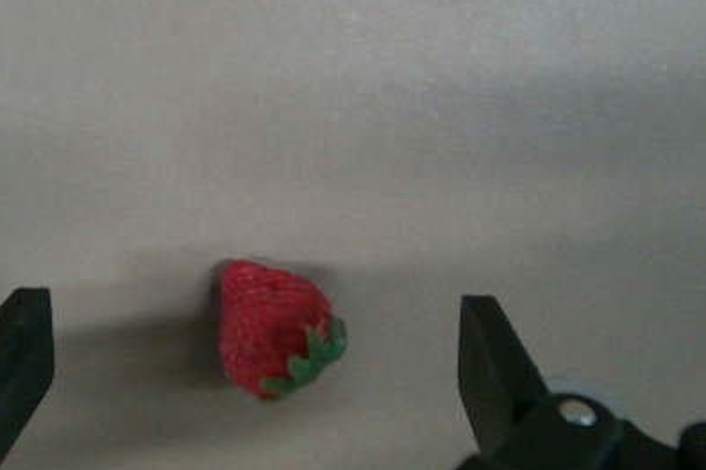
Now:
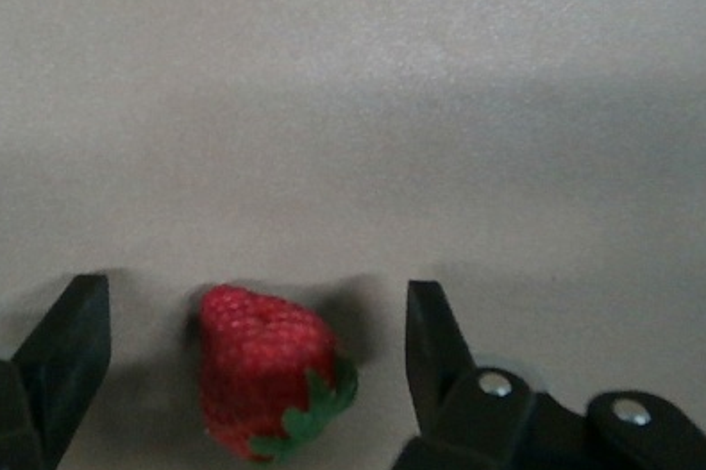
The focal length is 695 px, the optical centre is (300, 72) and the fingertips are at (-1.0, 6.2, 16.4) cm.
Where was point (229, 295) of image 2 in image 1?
[245, 268]
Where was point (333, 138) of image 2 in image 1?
[351, 126]
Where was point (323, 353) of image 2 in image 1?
[321, 315]
